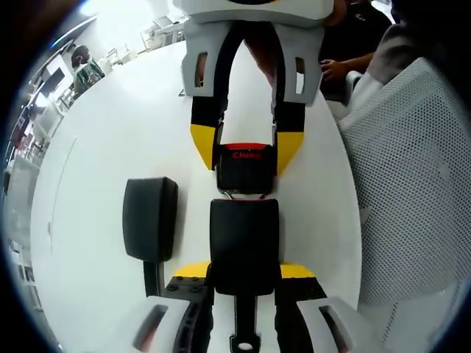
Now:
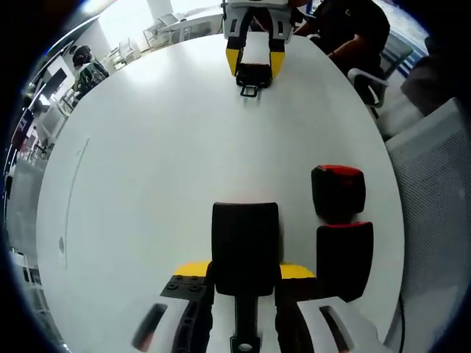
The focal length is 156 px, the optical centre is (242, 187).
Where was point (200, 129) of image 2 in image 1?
[145, 123]
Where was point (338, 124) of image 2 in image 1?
hidden
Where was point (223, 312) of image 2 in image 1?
[140, 279]
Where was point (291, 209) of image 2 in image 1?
[199, 185]
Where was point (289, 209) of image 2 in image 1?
[197, 184]
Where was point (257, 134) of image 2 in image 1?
[185, 122]
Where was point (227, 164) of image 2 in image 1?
[155, 148]
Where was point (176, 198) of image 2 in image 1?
[119, 177]
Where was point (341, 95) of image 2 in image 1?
hidden
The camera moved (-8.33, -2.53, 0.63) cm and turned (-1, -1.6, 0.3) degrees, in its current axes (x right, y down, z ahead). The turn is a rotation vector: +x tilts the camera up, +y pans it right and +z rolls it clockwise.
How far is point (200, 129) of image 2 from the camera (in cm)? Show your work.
In image 1: (145, 123)
Lens distortion: too large to triangulate
Depth ≈ 17.5 cm
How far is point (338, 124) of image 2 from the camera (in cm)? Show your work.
In image 1: hidden, so can't triangulate
Depth ≈ 16.9 cm
